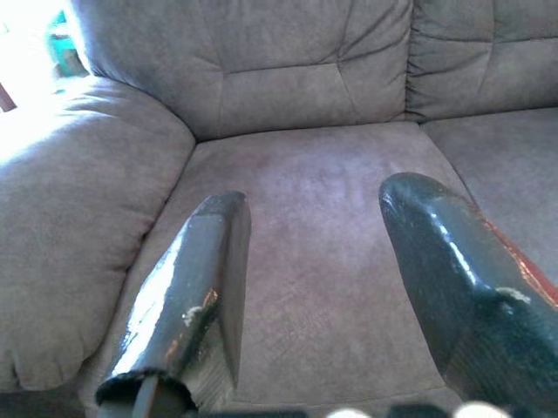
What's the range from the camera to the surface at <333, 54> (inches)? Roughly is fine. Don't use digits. twenty-six inches
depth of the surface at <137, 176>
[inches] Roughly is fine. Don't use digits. twenty-two inches
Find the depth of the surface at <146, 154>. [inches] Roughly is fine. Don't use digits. twenty-three inches
